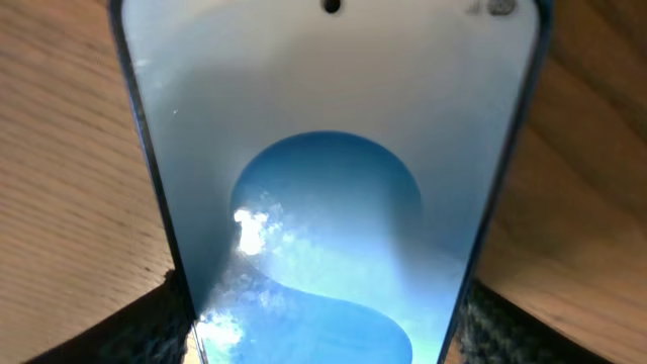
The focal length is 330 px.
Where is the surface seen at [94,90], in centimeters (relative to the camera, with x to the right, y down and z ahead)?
(-5.3, -2.1, 7.5)

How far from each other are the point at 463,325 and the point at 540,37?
78mm

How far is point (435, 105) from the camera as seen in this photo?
6.8 cm

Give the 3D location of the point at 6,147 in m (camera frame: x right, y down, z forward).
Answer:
(-0.081, -0.009, 0.083)

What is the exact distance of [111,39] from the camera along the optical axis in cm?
6.9

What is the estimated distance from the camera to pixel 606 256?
0.088 m

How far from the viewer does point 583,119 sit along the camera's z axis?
0.072m

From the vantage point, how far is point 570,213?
0.271 ft

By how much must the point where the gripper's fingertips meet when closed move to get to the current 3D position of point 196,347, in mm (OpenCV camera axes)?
(-39, 17, 6)

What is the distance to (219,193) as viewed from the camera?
7.6 centimetres

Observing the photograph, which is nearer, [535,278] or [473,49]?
[473,49]

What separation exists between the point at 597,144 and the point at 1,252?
166mm

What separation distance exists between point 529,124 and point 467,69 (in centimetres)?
2.2

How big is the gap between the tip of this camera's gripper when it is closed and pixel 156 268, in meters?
0.051

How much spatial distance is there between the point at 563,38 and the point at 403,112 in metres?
0.035

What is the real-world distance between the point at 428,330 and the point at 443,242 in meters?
0.029

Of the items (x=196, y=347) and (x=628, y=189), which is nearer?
(x=628, y=189)

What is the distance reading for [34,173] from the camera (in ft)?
0.282

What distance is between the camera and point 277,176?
74 mm

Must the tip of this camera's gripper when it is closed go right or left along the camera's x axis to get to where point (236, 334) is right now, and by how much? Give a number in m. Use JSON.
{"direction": "left", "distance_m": 0.024}

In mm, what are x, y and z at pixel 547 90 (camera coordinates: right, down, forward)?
(47, -20, 70)

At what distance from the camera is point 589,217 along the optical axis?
83 mm

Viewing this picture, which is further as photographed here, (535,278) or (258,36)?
(535,278)

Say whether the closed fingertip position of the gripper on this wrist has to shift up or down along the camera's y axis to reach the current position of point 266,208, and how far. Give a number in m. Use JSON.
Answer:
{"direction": "up", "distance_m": 0.028}

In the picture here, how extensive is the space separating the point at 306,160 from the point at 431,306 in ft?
0.175
